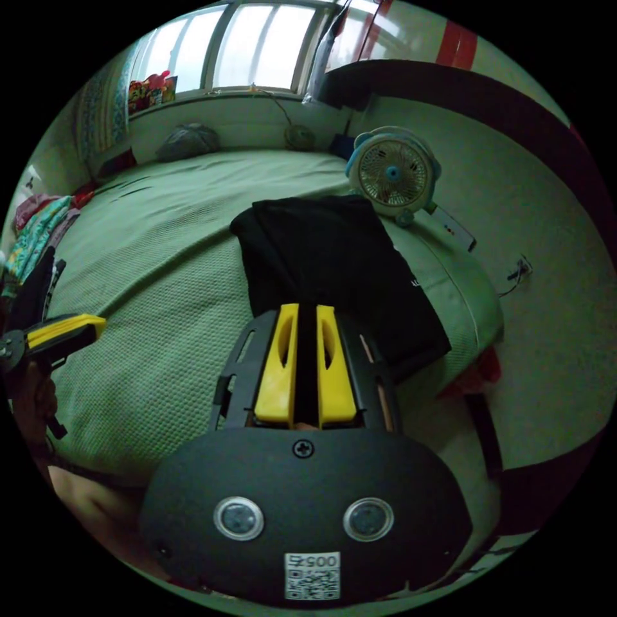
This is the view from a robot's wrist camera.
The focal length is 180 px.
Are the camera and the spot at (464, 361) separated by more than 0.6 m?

No.

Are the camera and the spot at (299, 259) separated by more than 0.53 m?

No.

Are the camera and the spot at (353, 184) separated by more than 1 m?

No.

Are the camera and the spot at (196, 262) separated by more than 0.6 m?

No.

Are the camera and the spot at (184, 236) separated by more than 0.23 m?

Yes.

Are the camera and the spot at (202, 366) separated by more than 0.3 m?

No.

